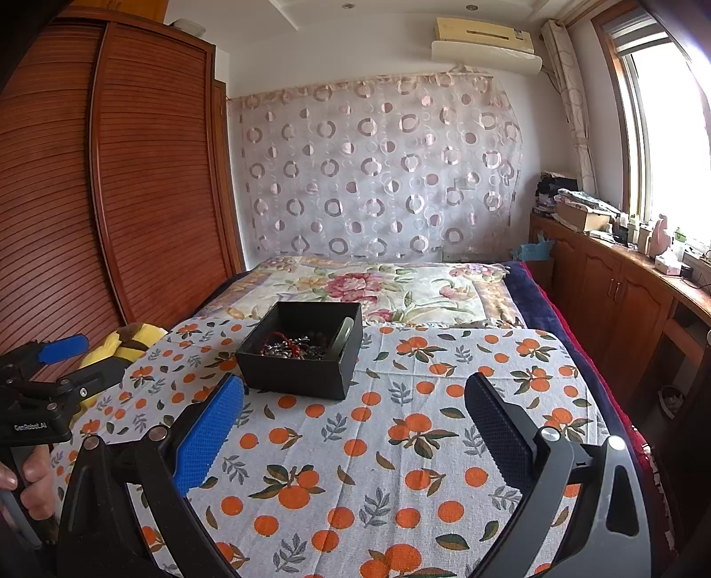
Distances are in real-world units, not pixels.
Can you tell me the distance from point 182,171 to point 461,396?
1.31 meters

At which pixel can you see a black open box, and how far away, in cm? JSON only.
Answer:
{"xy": [302, 351], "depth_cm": 32.7}

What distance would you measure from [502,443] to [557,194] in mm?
2046

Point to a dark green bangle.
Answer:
(345, 331)

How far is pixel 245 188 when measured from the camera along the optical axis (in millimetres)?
2119

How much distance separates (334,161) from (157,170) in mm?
1411

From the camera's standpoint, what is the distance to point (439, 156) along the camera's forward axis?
1778 mm

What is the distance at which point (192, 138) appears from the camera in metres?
0.96

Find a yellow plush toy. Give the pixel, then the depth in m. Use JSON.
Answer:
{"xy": [125, 343], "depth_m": 0.503}

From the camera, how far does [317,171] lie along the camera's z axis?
6.516 feet

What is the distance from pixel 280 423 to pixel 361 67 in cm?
234.2

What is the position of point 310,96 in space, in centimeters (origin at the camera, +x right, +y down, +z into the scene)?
(-34.3, -161.1, 171.0)

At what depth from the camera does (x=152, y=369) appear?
0.34m

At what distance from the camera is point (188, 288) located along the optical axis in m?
1.08

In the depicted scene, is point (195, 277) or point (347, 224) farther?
point (347, 224)

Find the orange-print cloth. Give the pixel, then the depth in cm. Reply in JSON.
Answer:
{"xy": [400, 436], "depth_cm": 23.8}

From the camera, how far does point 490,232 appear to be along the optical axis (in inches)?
75.66

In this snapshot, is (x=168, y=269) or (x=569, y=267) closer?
(x=168, y=269)

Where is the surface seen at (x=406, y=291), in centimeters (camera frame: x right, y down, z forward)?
(22.2, -3.4, 115.0)

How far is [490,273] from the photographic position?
1.25 metres

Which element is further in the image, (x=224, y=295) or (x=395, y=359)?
(x=224, y=295)
